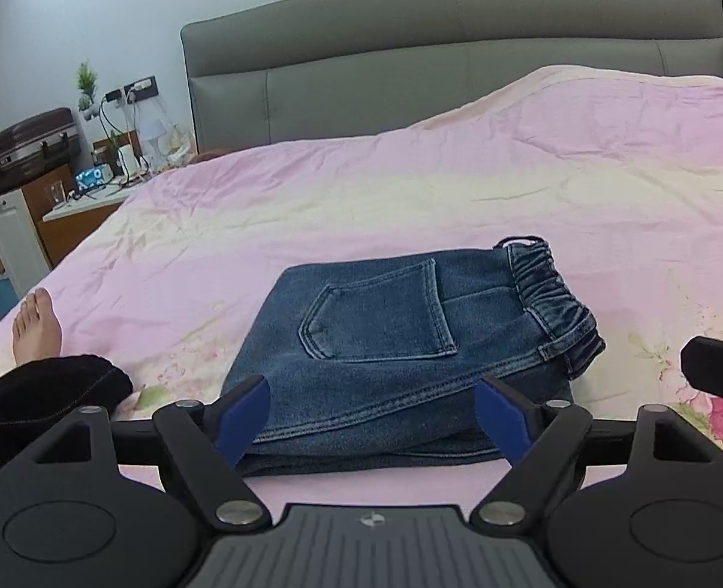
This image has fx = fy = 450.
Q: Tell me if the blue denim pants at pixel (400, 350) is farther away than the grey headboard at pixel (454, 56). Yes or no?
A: No.
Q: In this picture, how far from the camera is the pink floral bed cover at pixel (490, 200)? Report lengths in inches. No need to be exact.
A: About 28in.
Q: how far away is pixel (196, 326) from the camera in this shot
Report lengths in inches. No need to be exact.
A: About 21in.
